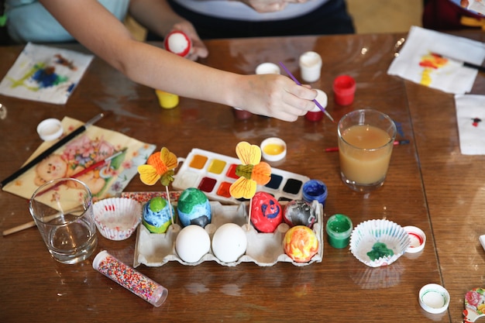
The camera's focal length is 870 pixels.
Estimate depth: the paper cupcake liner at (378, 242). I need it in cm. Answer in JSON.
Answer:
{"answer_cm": 111.4}
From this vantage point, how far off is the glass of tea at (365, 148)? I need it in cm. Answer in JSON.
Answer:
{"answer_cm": 116.3}
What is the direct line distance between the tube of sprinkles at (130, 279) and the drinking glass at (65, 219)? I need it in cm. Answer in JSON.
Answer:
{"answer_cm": 15.4}
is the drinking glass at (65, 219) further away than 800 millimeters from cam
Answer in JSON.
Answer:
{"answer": true}
